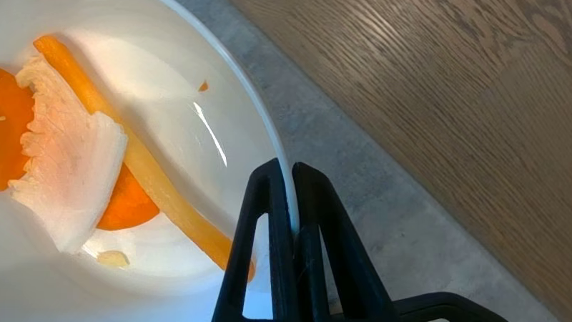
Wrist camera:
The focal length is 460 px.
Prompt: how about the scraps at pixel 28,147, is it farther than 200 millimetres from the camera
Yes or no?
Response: No.

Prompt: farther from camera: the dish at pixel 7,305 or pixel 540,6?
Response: Pixel 540,6, it's more distant.

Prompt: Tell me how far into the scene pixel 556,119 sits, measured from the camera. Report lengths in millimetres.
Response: Roughly 764 millimetres.

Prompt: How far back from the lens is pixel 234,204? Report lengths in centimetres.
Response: Roughly 15.3 centimetres from the viewpoint.

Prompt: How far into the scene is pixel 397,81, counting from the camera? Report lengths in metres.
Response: Close to 0.756 metres.

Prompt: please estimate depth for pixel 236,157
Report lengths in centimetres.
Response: Depth: 14.9 centimetres.

